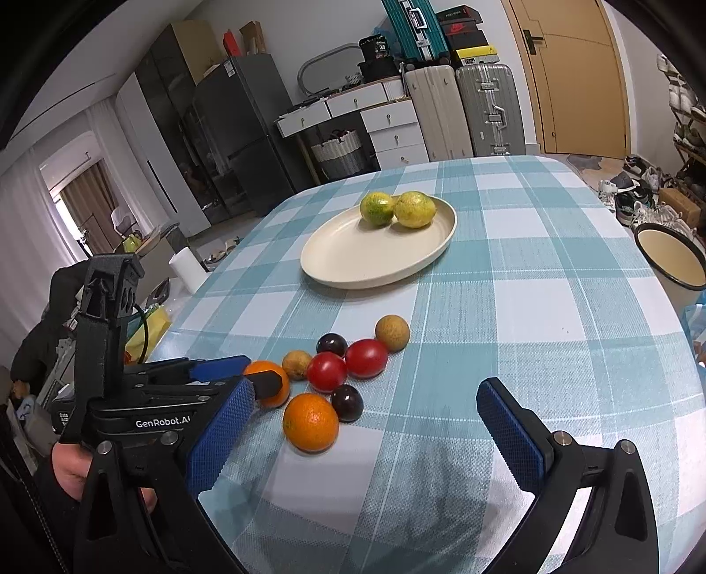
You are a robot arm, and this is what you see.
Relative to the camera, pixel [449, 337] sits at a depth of 21.3 centimetres.
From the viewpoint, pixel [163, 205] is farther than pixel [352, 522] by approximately 226.7 centimetres.
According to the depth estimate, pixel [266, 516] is 14.0 centimetres from the camera.
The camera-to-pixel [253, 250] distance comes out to 48.8 centimetres.
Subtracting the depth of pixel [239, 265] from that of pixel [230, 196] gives 176.4 centimetres.
